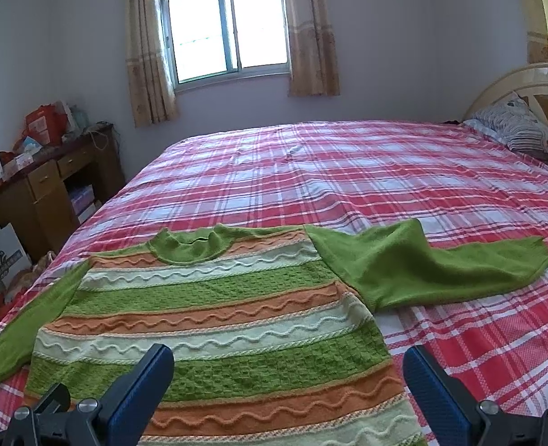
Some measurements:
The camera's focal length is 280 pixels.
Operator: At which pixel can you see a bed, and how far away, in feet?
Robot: column 374, row 173, 2.0 feet
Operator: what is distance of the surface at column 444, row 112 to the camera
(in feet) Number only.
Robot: 6.3
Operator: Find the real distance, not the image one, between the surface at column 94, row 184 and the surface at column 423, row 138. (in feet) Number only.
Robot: 7.3
